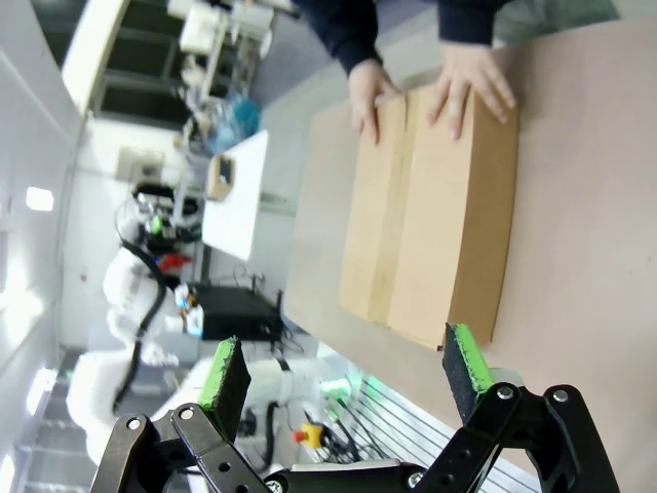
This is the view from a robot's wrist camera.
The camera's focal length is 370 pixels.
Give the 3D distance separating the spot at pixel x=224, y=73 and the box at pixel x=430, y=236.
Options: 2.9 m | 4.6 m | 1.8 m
4.6 m
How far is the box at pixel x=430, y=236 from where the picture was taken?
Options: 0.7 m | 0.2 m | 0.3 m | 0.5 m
0.5 m
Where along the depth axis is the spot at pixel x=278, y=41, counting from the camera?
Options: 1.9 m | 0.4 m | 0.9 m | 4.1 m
4.1 m
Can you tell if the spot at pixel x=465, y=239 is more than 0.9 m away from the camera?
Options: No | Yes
No
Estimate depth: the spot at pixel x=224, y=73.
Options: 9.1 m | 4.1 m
4.1 m
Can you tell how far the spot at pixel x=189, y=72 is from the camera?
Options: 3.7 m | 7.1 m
3.7 m
